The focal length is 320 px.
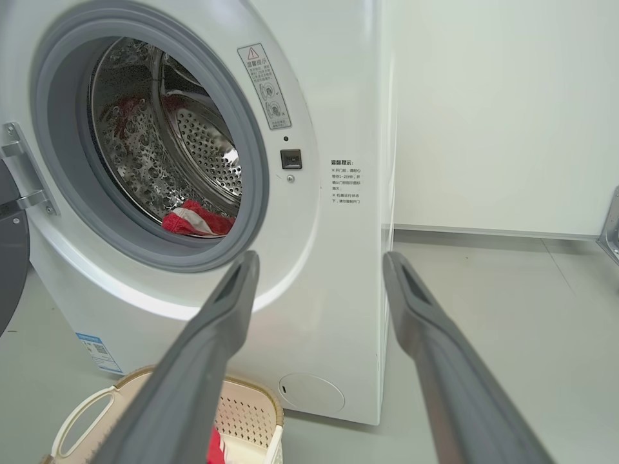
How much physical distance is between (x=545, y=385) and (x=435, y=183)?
53.0 centimetres

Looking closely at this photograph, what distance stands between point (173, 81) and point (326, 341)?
2.056ft

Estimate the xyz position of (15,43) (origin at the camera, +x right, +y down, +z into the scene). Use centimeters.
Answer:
(-33.0, -21.2, 35.3)

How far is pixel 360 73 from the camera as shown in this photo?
0.266 m

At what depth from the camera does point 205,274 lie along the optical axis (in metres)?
0.441

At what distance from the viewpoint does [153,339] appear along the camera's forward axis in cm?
51.8

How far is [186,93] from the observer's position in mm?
702

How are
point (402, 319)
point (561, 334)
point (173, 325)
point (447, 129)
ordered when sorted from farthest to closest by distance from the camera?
point (447, 129) > point (561, 334) > point (173, 325) > point (402, 319)

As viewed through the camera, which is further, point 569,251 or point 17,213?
point 569,251

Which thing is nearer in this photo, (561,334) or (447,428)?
(447,428)

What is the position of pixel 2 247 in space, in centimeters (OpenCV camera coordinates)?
(-39.9, 2.0, 39.8)

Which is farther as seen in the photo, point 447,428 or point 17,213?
point 17,213

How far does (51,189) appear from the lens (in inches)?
17.47

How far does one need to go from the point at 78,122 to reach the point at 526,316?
3.043 feet

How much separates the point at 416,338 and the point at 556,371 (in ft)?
2.314

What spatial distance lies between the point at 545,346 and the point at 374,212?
0.584 meters

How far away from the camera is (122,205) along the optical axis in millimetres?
498

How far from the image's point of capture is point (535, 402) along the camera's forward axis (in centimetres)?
53.0

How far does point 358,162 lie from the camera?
0.300 m

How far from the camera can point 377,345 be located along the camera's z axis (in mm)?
410

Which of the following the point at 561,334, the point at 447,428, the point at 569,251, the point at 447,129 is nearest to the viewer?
the point at 447,428

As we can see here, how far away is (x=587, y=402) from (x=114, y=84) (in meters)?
0.980

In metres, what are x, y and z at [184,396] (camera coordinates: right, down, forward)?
(-0.025, 0.032, 0.060)
